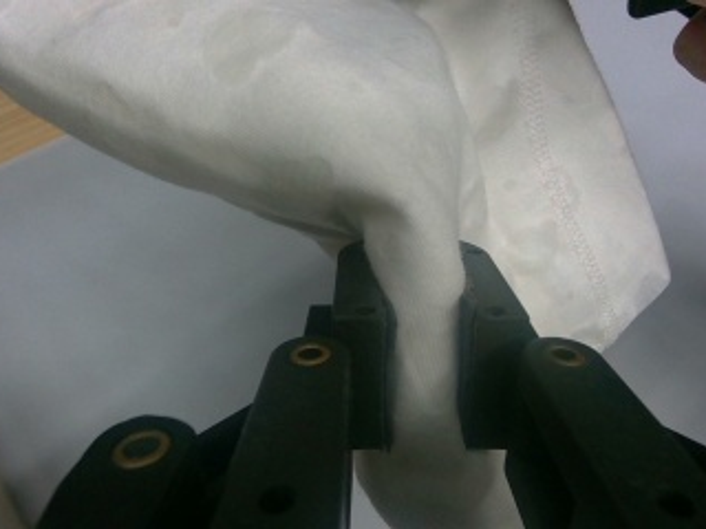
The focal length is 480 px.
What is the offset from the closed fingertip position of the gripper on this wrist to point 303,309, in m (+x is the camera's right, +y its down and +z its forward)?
(-0.042, 0.021, 0.175)

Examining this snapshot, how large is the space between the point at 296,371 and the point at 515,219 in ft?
0.297

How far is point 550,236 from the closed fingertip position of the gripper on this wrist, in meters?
0.053

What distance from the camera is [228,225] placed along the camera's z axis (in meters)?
0.309

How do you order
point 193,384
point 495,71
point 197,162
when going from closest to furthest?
point 197,162, point 495,71, point 193,384

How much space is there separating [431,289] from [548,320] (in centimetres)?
6.8

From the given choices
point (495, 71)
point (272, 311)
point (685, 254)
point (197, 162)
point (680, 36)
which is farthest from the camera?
point (685, 254)

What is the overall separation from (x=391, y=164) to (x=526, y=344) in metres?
0.037

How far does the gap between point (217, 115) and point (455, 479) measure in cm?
7.9

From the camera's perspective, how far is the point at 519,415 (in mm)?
74

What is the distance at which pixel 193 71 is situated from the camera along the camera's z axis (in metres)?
0.085

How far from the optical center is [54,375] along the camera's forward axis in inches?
10.09

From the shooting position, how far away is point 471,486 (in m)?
0.088

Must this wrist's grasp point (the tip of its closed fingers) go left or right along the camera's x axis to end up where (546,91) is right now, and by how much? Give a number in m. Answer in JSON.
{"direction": "right", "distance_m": 0.044}

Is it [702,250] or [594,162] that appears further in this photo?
[702,250]

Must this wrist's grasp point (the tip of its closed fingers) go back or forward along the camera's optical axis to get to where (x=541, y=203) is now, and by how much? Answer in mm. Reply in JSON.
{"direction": "forward", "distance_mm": 25}

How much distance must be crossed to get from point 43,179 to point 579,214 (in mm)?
321

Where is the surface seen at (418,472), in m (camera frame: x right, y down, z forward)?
(0.012, 0.039, 0.089)

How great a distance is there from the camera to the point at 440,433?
85 mm

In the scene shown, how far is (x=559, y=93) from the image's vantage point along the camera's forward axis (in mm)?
140

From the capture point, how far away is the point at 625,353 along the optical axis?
29.3cm

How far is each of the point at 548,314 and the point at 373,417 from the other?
0.254ft

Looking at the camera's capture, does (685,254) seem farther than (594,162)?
Yes

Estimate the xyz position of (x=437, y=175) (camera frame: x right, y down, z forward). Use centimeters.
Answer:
(1.6, -1.6, 8.7)

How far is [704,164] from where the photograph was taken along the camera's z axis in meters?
0.374

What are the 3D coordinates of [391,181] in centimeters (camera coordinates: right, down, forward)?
(0.7, -1.4, 8.2)

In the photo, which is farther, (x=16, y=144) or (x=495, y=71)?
(x=16, y=144)
